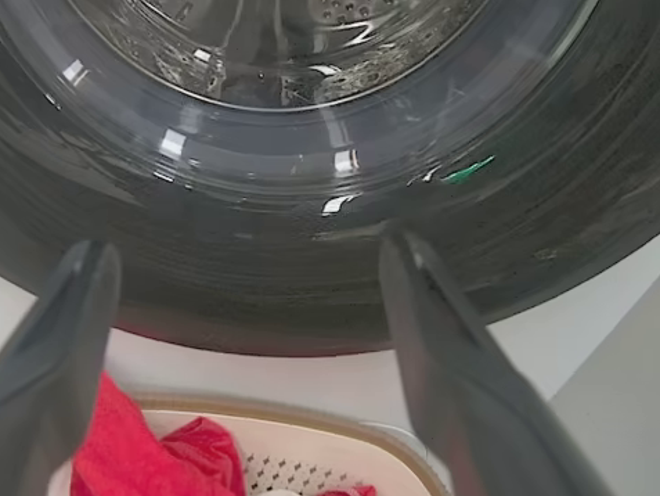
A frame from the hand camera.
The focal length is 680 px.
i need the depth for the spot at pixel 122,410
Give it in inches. Roughly 17.0 in.
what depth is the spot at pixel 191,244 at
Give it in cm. Estimated at 37.7 cm.
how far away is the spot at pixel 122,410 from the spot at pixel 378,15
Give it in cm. Close to 29.0 cm.
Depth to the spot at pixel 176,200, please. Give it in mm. That's 371 mm.
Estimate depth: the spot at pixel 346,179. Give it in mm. It's roughly 387 mm from the lens.
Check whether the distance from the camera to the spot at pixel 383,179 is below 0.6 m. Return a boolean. True
